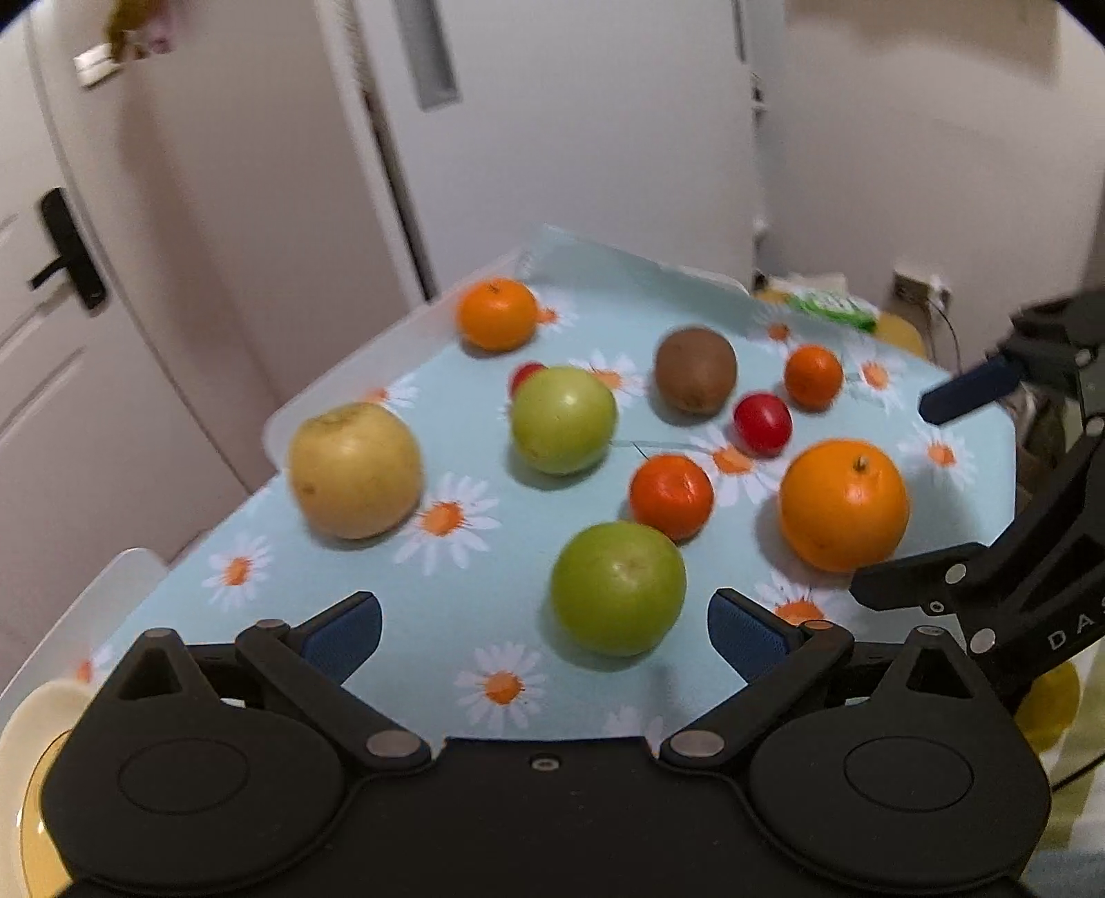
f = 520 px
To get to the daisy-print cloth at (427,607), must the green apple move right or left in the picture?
left

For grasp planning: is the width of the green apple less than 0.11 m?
yes

